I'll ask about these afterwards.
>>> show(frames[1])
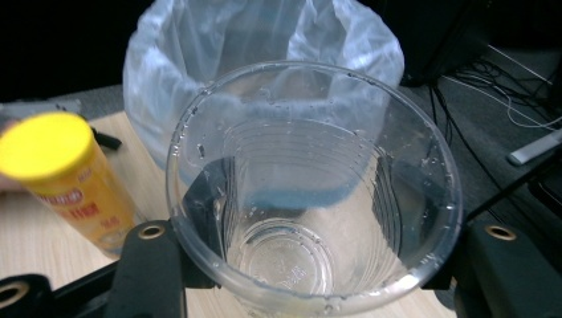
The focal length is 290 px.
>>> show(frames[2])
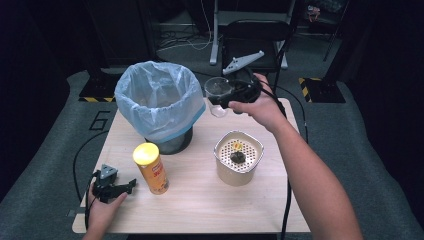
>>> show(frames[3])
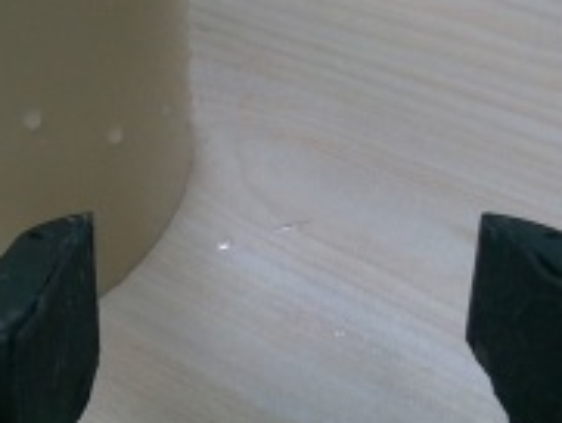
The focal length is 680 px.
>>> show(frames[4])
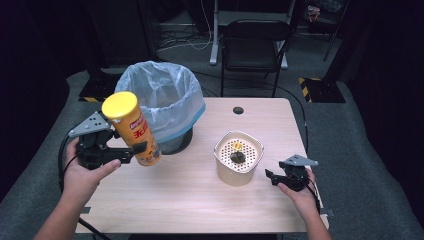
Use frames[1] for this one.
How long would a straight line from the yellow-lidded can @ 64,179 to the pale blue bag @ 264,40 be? My estimate is 0.28 m.
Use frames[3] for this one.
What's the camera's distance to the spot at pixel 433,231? About 0.19 m.
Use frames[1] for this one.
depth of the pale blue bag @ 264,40 About 0.38 m.
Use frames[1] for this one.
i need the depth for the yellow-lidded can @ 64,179 Maybe 0.24 m.
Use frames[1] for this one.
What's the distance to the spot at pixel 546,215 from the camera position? The spot at pixel 546,215 sits about 1.28 m away.
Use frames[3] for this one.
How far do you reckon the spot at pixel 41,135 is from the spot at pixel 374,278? I'd say 0.09 m.
